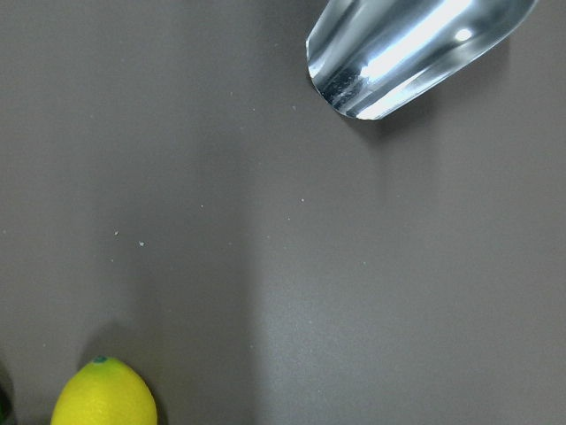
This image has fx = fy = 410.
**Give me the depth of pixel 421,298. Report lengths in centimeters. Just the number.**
29.1

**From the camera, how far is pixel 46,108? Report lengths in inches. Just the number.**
11.4

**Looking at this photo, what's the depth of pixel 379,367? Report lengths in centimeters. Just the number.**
29.8

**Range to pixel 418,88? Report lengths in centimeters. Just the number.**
25.5

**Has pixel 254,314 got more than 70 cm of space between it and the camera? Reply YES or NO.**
NO

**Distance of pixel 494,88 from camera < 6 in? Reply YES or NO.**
NO

